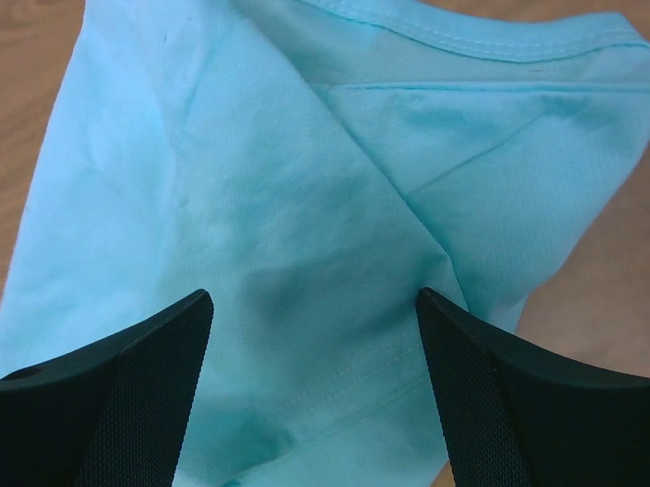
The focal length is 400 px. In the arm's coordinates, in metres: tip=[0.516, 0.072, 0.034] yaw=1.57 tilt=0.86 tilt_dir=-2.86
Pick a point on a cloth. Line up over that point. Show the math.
Cloth: at (312, 161)
Spot straight below the gripper: (314, 296)
Offset right in the image ~ 0.001 m
Offset up in the image ~ 0.051 m
Image right, in the arm's axes = (cos(yaw), sin(yaw)) = (cos(1.57), sin(1.57)) = (0.001, 1.000)
Image up, in the arm's axes = (-sin(yaw), cos(yaw)) = (-1.000, 0.001)
Move = offset right * image right + offset up * image up = 0.001 * (0.001, 1.000) + 0.051 * (-1.000, 0.001) = (-0.051, 0.001) m
Target = tip + move = (0.516, 0.072) + (-0.051, 0.001) = (0.465, 0.073) m
Length of the move = sqrt((-0.051)**2 + 0.001**2) = 0.051 m
Lined up to begin with (within 0.02 m)? 0.051 >= 0.02, so no
